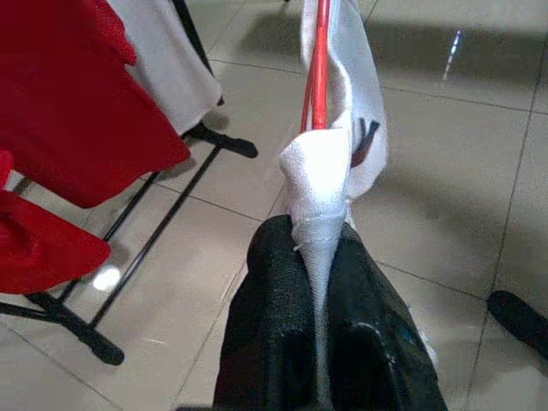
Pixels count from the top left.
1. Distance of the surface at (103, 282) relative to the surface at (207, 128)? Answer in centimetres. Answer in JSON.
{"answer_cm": 53.5}
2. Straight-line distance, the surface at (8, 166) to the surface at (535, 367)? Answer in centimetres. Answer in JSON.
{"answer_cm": 99.6}
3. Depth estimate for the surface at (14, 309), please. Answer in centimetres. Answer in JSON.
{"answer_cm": 73.9}
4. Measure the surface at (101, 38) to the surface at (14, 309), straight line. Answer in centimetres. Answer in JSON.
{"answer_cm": 59.5}
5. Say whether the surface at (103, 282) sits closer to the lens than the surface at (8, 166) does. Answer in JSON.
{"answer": false}
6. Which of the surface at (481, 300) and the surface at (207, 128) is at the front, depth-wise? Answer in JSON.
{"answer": "surface at (481, 300)"}
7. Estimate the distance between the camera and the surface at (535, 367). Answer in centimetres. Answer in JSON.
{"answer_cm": 68.5}
